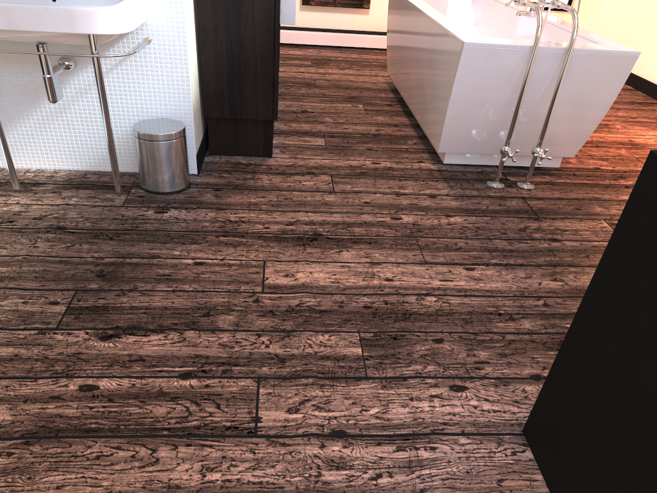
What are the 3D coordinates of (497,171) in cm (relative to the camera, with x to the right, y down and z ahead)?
(83, -48, 279)

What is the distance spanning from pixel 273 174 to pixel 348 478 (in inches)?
69.1

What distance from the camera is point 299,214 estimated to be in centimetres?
243

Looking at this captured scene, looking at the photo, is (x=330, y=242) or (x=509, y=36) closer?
(x=330, y=242)

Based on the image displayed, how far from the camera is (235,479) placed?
131 centimetres

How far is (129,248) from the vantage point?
2.10m

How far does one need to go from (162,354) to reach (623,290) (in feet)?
3.91

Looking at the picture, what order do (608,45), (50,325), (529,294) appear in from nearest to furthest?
(50,325), (529,294), (608,45)

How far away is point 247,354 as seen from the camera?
1653mm

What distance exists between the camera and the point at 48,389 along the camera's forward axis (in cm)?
149

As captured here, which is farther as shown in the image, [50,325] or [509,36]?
[509,36]

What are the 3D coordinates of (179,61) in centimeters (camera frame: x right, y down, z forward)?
(-63, -88, 242)

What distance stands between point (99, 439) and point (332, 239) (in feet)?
3.88

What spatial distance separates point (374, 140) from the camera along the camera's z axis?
3294mm

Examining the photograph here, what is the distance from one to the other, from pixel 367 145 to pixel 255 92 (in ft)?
2.48

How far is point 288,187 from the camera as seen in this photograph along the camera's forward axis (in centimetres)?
266

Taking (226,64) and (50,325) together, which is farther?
(226,64)

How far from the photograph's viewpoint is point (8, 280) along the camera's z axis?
1.88 m

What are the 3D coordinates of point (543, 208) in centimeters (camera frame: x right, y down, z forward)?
(100, -28, 264)

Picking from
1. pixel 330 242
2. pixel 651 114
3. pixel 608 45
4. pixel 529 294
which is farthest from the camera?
pixel 651 114

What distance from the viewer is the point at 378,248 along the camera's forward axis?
7.28ft

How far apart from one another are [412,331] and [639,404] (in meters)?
0.84

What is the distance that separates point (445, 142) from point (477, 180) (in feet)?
0.82
